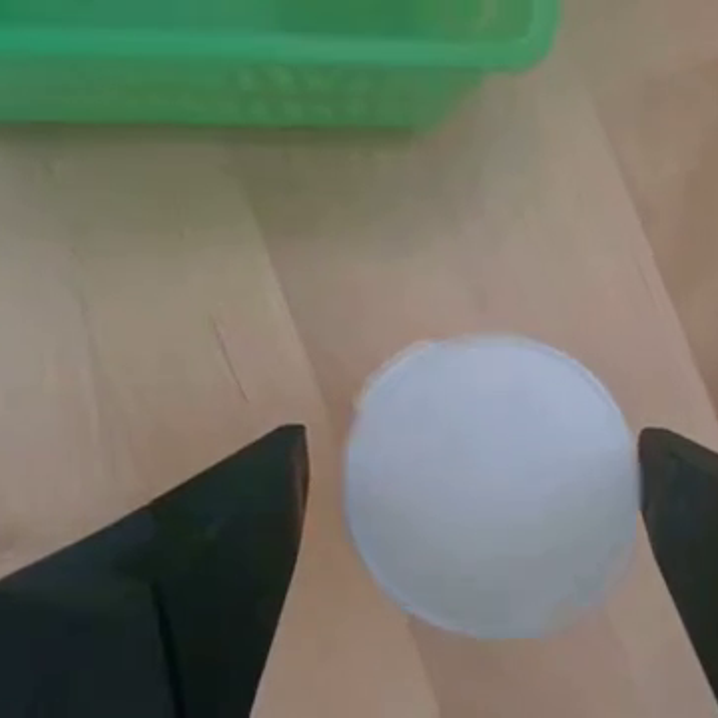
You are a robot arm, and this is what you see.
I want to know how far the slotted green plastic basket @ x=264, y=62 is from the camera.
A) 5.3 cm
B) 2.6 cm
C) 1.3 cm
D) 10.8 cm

D) 10.8 cm

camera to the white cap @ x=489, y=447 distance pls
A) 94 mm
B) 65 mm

A) 94 mm

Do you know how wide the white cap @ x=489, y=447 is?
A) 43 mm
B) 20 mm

A) 43 mm

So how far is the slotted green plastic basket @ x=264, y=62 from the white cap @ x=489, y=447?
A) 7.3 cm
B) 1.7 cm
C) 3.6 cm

A) 7.3 cm

